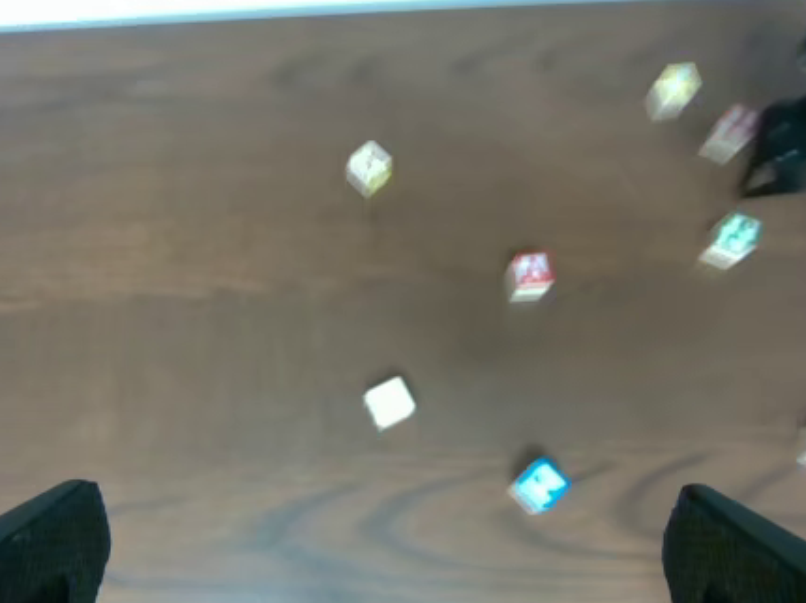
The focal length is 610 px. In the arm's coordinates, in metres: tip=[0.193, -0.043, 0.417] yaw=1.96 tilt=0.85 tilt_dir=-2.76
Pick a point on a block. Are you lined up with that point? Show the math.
Block: at (387, 399)
Spot straight below the gripper: (371, 540)
Offset right in the picture ≈ 0.011 m
Offset up in the picture ≈ 0.109 m
Picture right, in the arm's axes = (cos(yaw), sin(yaw)) = (cos(1.96), sin(1.96)) = (-0.379, 0.925)
Picture up, in the arm's axes = (-sin(yaw), cos(yaw)) = (-0.925, -0.379)
Move = offset right * picture right + offset up * picture up = 0.011 * (-0.379, 0.925) + 0.109 * (-0.925, -0.379) = (-0.105, -0.031) m
Goal = tip + move = (0.193, -0.043) + (-0.105, -0.031) = (0.088, -0.074) m
Length of the move = sqrt((-0.105)^2 + (-0.031)^2) = 0.109 m
Lined up (within 0.02 m)? 0.109 >= 0.02, so no
